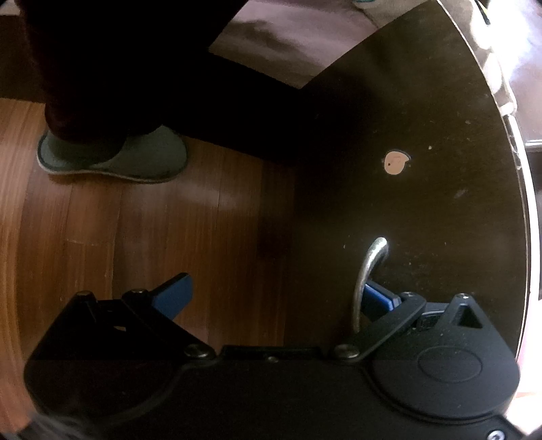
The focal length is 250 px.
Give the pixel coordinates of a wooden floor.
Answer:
[101,237]

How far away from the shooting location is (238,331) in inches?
19.49

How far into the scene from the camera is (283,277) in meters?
0.569

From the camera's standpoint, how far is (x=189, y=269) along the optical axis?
18.13 inches

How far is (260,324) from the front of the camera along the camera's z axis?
0.524 m

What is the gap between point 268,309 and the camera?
53.9 cm
